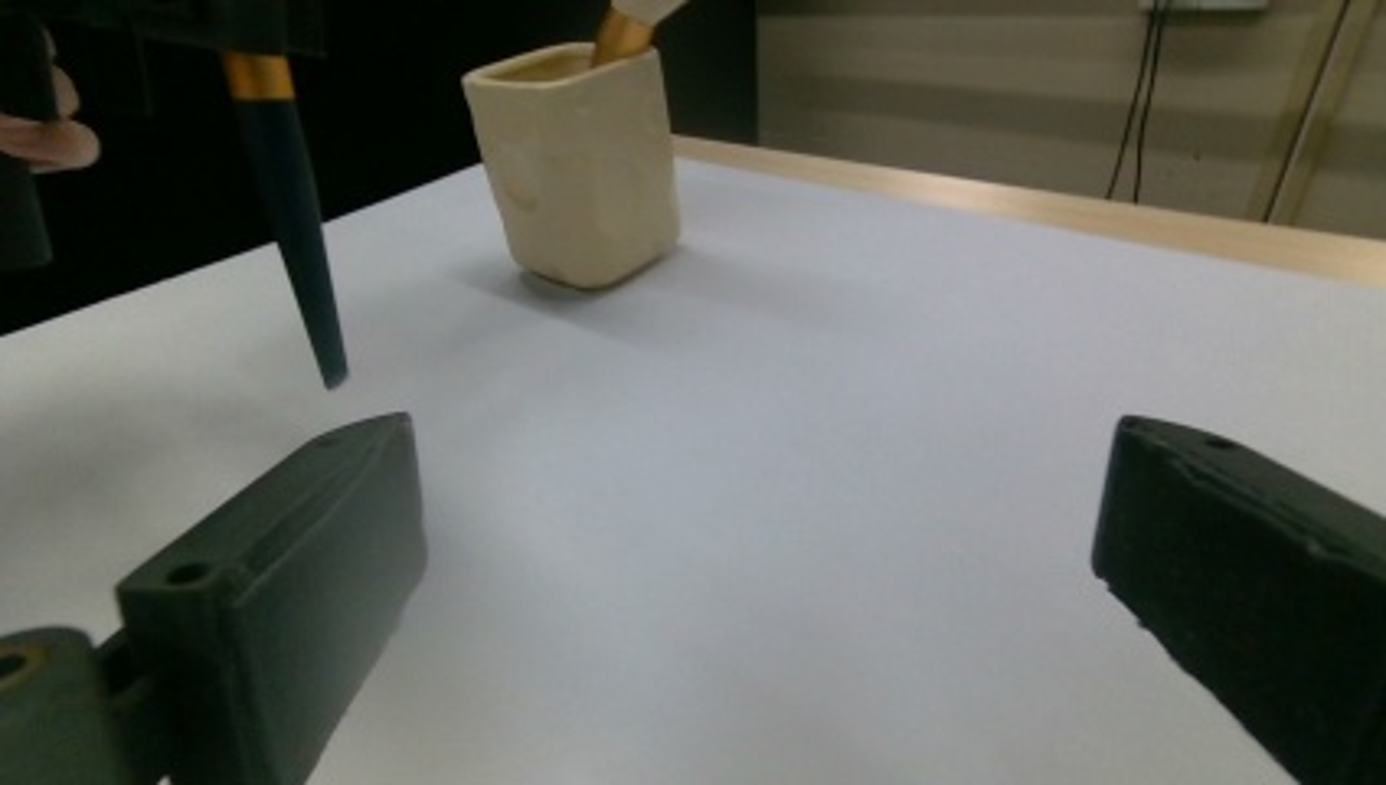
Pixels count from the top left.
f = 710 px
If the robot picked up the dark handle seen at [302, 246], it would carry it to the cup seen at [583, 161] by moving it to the right in the frame.
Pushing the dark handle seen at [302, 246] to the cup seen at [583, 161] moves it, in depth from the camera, farther
